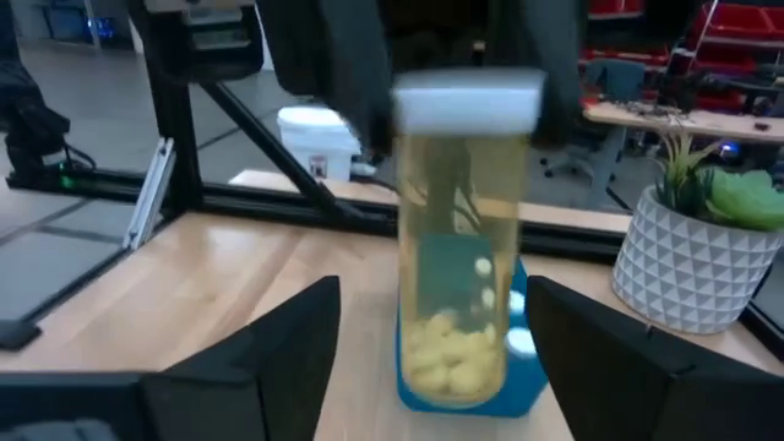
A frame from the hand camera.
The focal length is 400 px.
Does pointing the jaws straight at the held bottle seen at (464, 246) require an upward or a downward shift in the gripper camera image? Up
